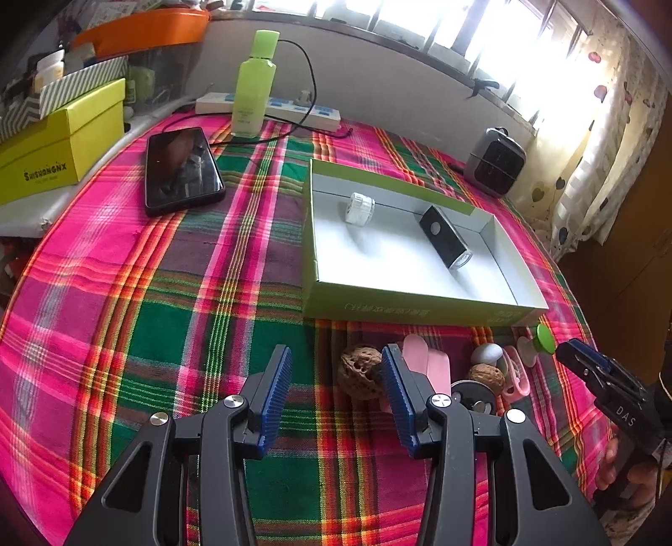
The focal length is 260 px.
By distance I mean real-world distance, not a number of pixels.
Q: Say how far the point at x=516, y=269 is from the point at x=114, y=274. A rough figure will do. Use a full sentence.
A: The vector from the point at x=516, y=269 to the point at x=114, y=274 has a length of 38 centimeters.
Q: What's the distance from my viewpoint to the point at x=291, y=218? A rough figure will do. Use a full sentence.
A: The point at x=291, y=218 appears at a camera distance of 21 centimeters.
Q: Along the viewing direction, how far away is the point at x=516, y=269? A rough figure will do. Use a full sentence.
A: The point at x=516, y=269 appears at a camera distance of 25 centimeters.
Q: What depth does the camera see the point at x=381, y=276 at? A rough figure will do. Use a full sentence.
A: From where the picture was taken, the point at x=381, y=276 is about 20 centimeters away.
